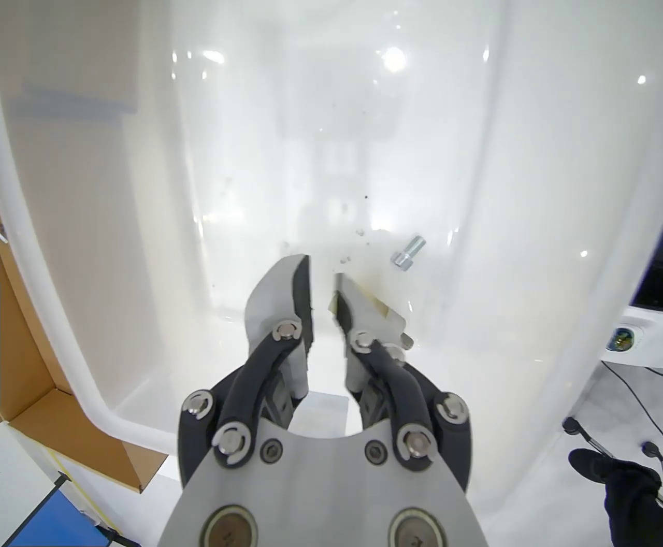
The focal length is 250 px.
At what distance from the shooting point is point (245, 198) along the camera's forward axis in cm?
16.2

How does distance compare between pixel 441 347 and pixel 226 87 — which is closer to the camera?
pixel 226 87

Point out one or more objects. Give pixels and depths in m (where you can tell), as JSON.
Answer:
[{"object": "brown cardboard box", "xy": [32, 393]}, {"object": "silver bolt", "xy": [407, 253], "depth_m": 0.153}, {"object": "clear plastic bin", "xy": [90, 276]}]

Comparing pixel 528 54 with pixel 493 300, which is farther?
pixel 493 300

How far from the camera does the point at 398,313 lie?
169 mm

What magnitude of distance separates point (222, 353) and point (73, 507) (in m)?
4.31

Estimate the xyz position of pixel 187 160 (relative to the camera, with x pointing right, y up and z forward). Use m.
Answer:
(-0.088, 0.078, 0.159)

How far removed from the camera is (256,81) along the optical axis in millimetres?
135

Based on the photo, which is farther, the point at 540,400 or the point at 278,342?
the point at 540,400

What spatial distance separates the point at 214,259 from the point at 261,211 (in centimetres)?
5.5

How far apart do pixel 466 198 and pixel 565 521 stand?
193.2 cm

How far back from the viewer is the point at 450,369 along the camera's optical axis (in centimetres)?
17.7

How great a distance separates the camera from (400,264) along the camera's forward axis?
0.16 m

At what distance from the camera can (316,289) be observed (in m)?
0.17

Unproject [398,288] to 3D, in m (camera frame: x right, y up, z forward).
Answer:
(0.051, -0.006, 0.163)

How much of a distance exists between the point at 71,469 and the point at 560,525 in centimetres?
388.4

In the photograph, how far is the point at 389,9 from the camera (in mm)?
111

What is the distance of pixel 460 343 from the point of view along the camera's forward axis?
0.550 feet
